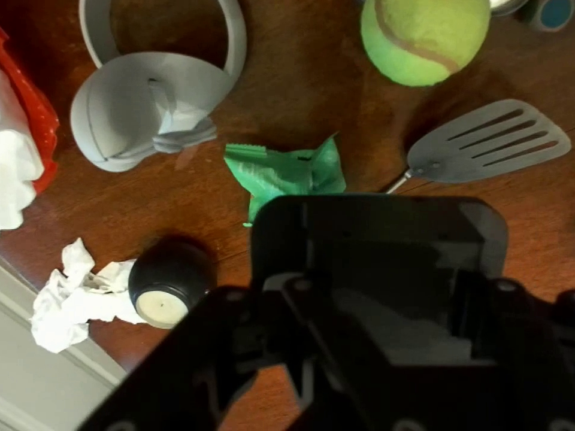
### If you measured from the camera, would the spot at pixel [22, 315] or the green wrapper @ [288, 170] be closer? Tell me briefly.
The green wrapper @ [288, 170] is closer to the camera.

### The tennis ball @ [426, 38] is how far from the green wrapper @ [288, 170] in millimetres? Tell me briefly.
roughly 121 millimetres

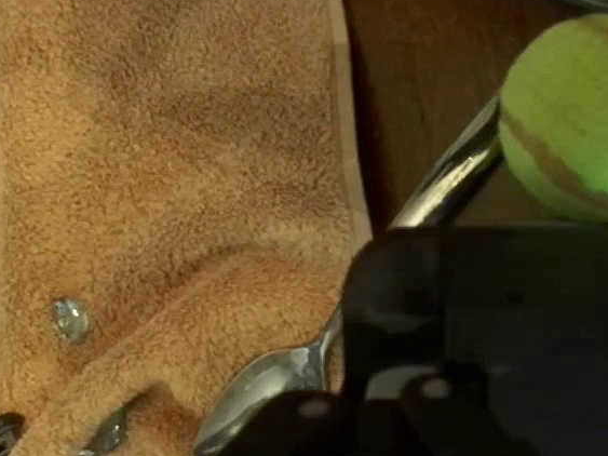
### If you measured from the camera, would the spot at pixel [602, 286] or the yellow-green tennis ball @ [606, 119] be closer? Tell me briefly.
The spot at pixel [602, 286] is closer to the camera.

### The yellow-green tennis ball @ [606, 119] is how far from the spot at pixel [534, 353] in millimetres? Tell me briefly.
roughly 82 millimetres

